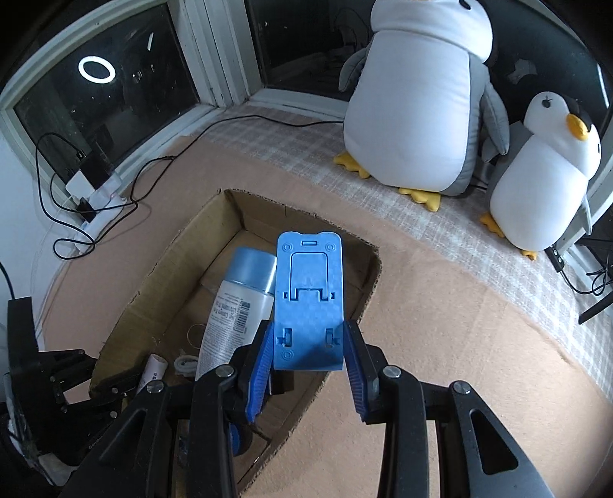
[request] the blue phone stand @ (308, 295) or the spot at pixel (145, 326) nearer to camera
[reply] blue phone stand @ (308, 295)
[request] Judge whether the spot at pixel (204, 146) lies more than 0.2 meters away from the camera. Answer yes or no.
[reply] Yes.
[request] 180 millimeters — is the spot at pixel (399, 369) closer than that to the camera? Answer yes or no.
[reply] Yes.
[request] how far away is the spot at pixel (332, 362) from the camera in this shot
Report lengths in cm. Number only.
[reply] 11.2
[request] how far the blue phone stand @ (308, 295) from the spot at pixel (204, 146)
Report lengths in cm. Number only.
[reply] 38.9
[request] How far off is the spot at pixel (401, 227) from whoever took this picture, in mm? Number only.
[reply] 252
